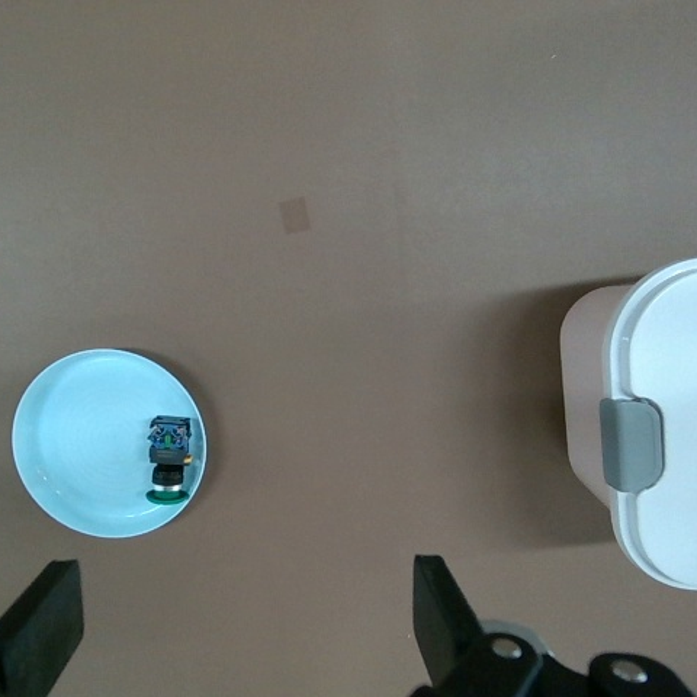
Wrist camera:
Which one is more in the foreground, the grey clip or the light blue plate?
grey clip
